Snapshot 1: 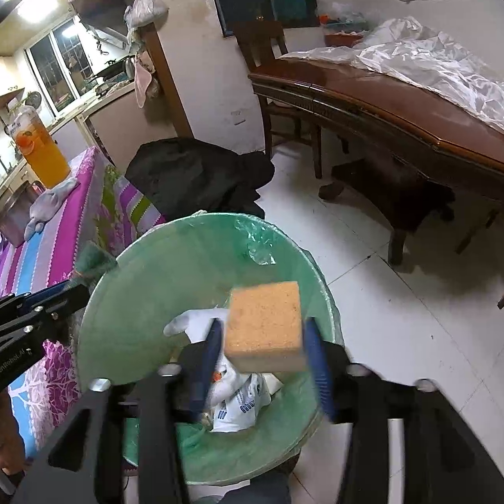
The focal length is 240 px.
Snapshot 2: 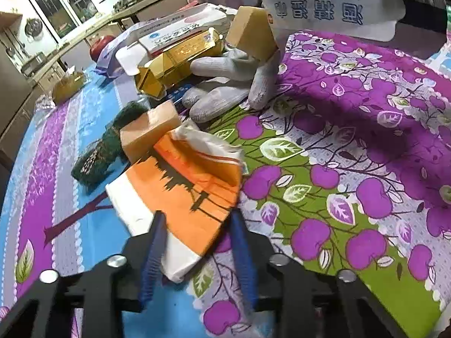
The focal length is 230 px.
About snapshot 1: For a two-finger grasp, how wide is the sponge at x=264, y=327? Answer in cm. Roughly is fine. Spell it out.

Four centimetres.

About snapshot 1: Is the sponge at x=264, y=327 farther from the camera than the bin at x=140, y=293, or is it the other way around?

The bin.

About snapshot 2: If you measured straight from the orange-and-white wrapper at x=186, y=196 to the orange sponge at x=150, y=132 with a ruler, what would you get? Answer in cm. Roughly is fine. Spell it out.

Six centimetres.

